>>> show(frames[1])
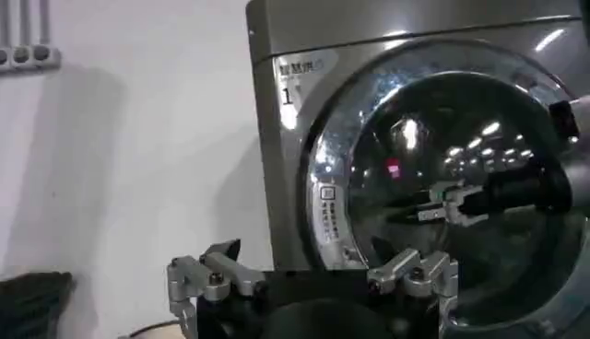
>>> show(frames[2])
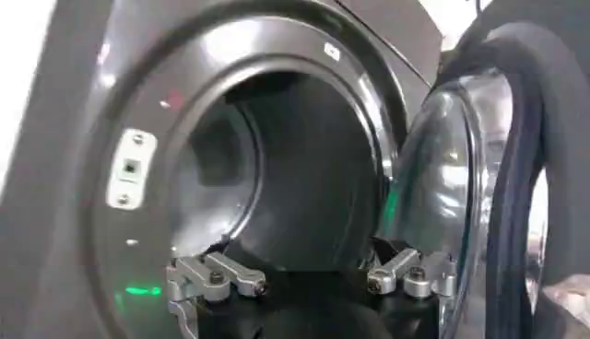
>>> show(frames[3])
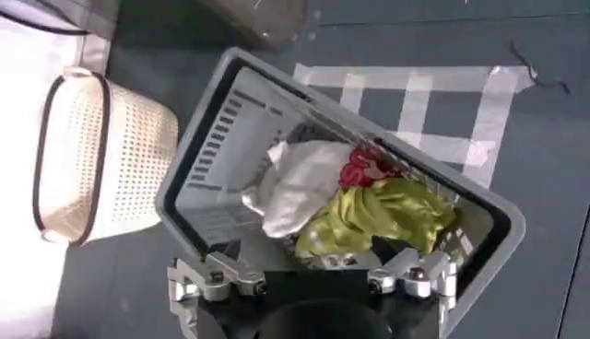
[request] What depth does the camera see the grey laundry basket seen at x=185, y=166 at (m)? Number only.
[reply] 0.447
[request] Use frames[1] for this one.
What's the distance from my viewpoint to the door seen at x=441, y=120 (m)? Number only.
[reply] 0.599
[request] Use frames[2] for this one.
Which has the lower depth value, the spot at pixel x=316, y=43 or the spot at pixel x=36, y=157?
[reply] spot at pixel x=36, y=157
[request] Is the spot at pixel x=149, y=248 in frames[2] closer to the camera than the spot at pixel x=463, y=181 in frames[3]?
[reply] No.
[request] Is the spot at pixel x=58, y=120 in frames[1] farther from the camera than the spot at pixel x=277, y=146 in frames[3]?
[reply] Yes.
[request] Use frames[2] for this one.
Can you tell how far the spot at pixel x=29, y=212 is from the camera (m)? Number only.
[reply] 0.265
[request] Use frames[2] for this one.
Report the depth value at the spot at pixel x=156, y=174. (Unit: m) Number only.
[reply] 0.330
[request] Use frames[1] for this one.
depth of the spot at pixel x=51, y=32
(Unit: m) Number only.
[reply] 1.341
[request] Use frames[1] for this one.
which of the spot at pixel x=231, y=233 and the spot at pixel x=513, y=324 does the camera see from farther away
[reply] spot at pixel x=231, y=233
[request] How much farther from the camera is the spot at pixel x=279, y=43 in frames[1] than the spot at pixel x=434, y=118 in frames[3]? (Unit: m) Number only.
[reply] 0.144
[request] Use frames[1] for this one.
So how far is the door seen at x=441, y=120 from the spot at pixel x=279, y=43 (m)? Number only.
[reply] 0.350
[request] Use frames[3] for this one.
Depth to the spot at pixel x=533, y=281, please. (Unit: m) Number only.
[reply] 0.370
